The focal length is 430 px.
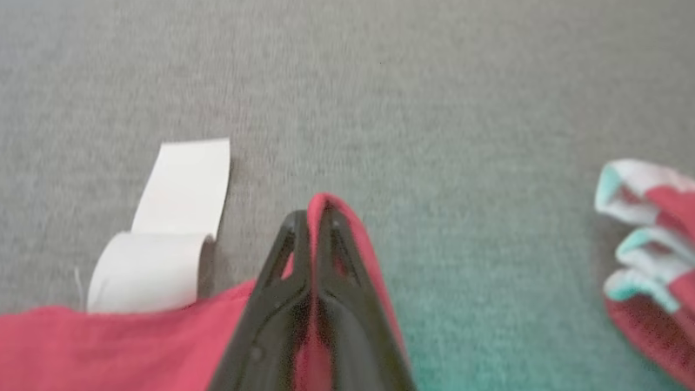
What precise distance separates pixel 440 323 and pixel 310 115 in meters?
0.078

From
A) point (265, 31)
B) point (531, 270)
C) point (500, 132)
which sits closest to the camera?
point (531, 270)

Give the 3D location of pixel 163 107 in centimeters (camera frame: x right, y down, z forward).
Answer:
(-6.5, -3.1, 14.5)

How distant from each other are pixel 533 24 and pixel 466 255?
119 millimetres

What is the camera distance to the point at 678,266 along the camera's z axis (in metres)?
0.099

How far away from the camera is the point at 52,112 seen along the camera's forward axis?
0.141 meters

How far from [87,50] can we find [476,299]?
16.8 cm

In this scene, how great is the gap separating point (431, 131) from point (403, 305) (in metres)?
0.061

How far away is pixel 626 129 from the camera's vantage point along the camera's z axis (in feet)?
0.509

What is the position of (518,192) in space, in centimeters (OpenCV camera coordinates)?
(5.2, -0.1, 13.6)

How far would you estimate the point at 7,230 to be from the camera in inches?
4.55

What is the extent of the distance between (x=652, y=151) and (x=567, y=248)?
0.055m

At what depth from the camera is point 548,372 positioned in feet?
0.362

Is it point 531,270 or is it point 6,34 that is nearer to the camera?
point 531,270

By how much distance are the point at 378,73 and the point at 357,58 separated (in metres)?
0.011

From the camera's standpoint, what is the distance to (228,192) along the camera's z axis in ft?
0.420

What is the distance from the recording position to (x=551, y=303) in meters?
0.119

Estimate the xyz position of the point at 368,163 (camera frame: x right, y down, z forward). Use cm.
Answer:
(0.6, -1.0, 13.8)

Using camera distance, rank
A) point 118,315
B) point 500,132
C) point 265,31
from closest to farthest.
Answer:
point 118,315 < point 500,132 < point 265,31

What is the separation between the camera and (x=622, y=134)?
15.3cm

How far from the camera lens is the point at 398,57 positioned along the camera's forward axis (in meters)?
0.168

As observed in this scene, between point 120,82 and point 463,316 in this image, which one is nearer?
point 463,316

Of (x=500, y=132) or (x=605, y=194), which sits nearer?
(x=605, y=194)
